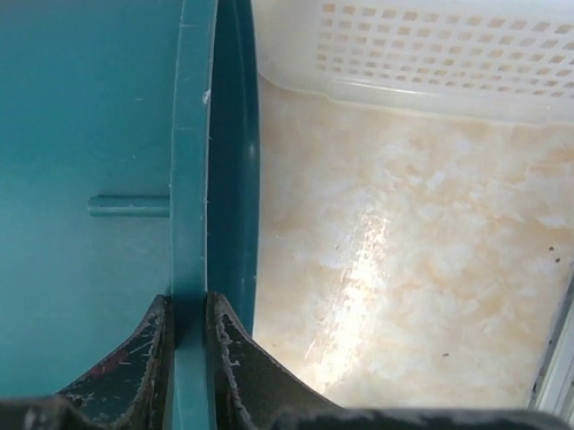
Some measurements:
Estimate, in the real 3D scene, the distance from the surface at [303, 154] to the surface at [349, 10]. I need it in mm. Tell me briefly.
About 112 mm.

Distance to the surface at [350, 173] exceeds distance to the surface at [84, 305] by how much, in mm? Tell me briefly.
Close to 229 mm.

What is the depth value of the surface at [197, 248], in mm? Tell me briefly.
The depth is 131 mm.

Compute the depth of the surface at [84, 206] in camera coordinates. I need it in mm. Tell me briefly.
134 mm from the camera.

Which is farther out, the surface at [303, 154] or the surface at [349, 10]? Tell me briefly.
The surface at [303, 154] is further away.

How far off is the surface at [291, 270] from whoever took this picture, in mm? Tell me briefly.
It's 372 mm away.

